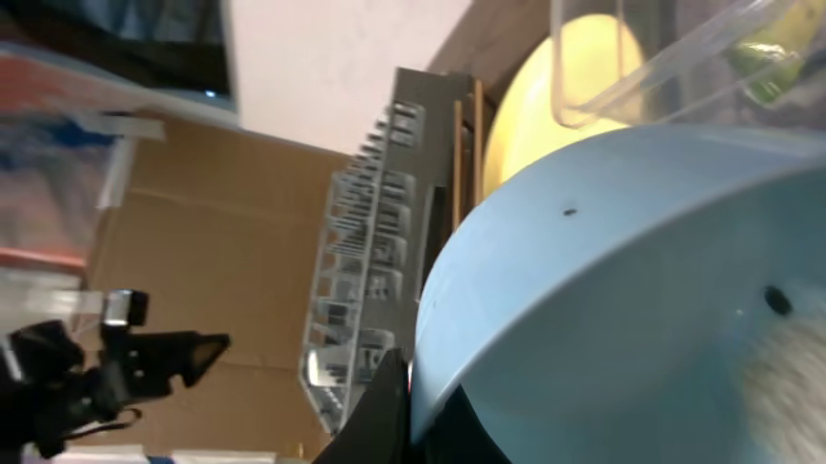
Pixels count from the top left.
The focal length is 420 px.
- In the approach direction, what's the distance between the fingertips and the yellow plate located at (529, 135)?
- 307 mm.
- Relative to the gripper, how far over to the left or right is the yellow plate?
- 106 mm to the right.
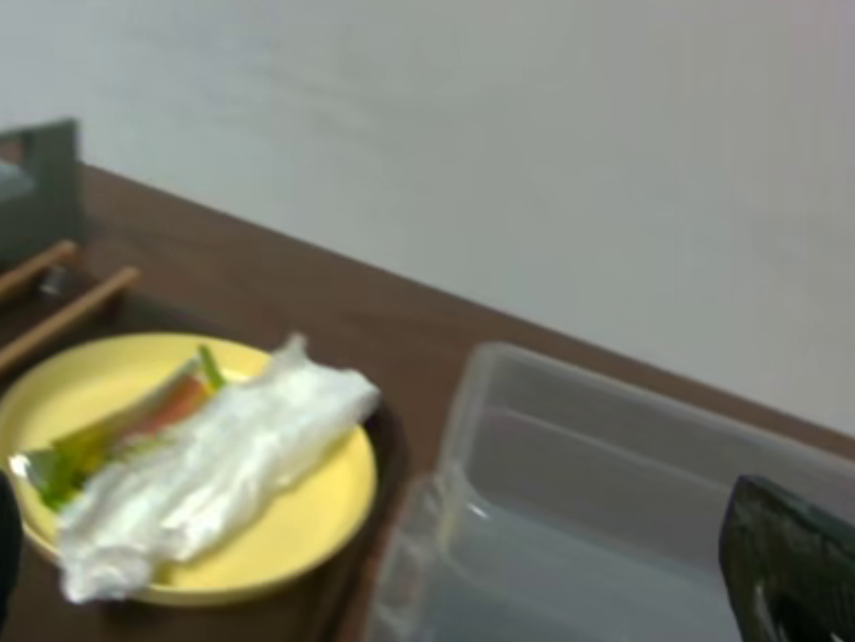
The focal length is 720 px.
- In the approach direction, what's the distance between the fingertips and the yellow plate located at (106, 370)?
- 271 mm.
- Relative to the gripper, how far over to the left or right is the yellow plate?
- 145 mm to the left.
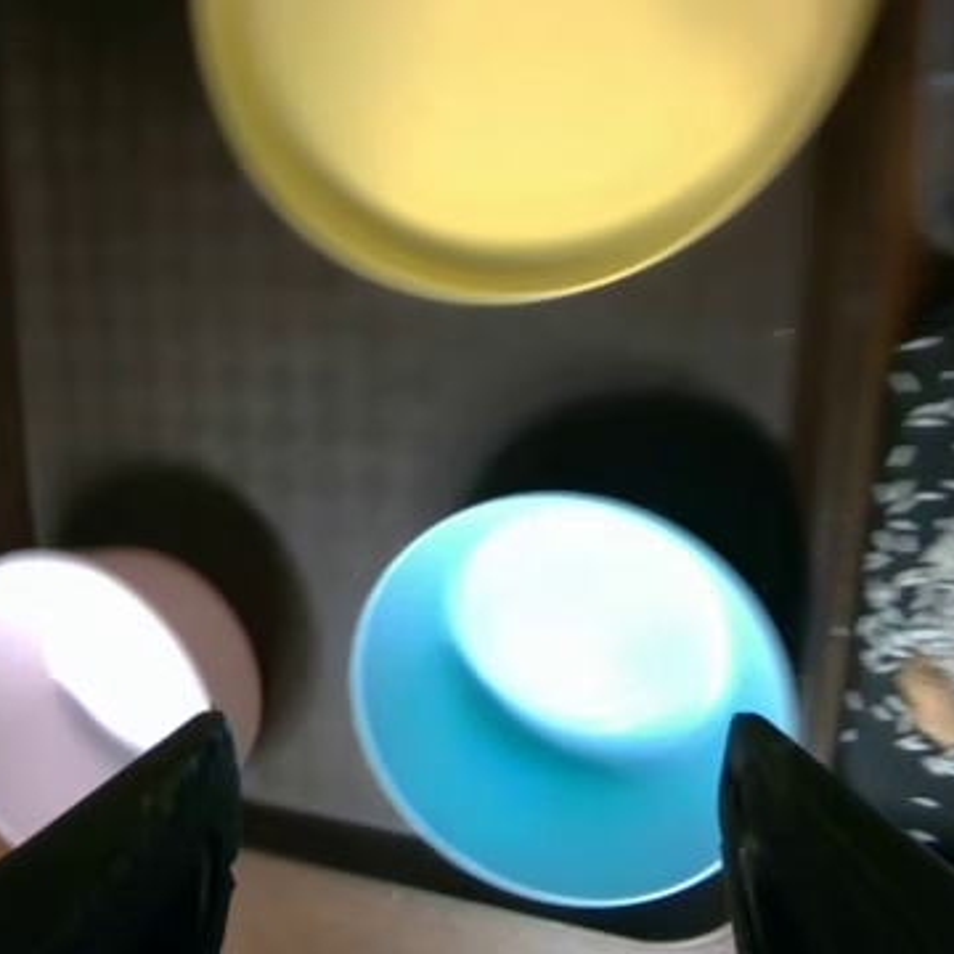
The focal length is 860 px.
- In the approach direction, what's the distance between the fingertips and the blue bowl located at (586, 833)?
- 120 mm.
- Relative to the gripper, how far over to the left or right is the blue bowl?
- 35 mm to the right.
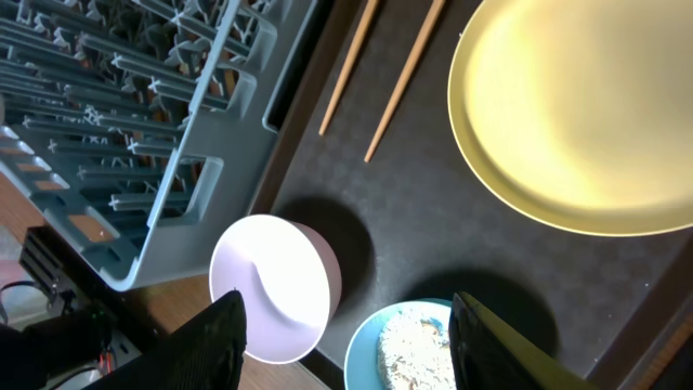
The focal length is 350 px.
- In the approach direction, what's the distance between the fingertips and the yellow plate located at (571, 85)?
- 166 mm.
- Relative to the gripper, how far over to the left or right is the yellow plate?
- 148 mm to the right.
